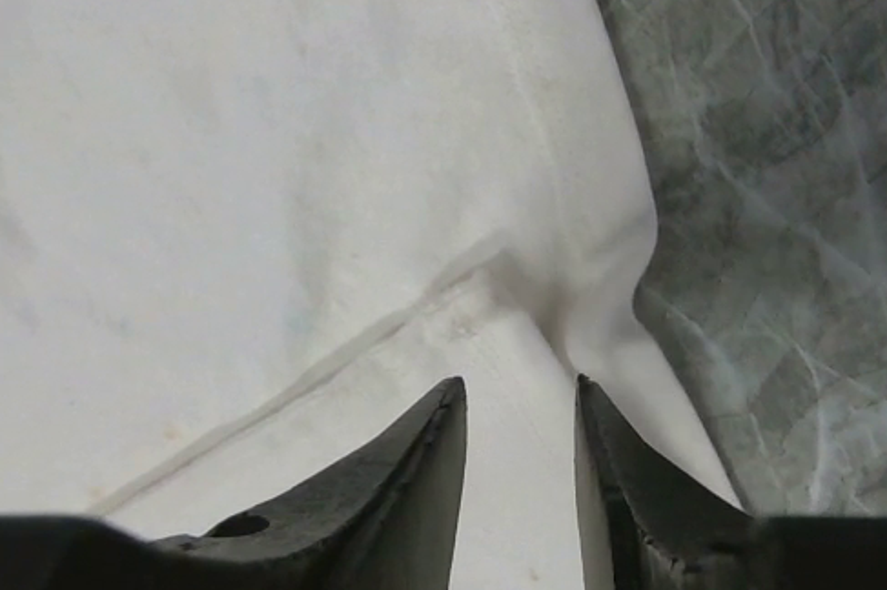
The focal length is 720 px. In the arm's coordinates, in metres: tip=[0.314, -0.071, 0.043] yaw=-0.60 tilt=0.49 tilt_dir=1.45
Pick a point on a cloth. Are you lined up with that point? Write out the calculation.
Cloth: pixel (295, 157)
Going straight down, the gripper lands at: (553, 328)
Error right in the image ≈ -0.064 m
Error up in the image ≈ 0.040 m
Image right, in the arm's axes = (cos(yaw), sin(yaw)) = (cos(-0.60), sin(-0.60)) = (0.825, -0.565)
Image up, in the arm's axes = (-sin(yaw), cos(yaw)) = (0.565, 0.825)
Move = error right × image right + error up × image up = -0.064 × (0.825, -0.565) + 0.040 × (0.565, 0.825) = (-0.030, 0.069) m
Goal = tip + move = (0.314, -0.071) + (-0.030, 0.069) = (0.284, -0.002) m
Distance to move = √((-0.030)² + 0.069²) = 0.075 m
Lined up (within 0.02 m)? 0.075 ≥ 0.02, so no
